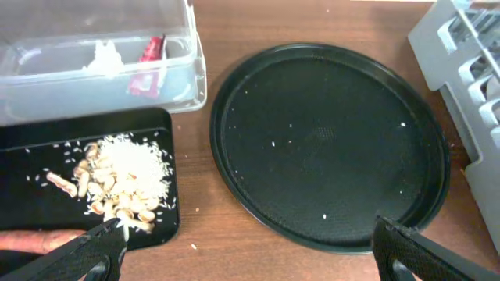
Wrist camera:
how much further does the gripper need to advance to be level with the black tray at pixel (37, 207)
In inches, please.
6.9 in
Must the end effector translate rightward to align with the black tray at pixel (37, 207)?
no
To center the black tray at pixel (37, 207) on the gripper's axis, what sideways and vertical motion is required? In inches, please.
left: 10.6 in, then down: 5.6 in
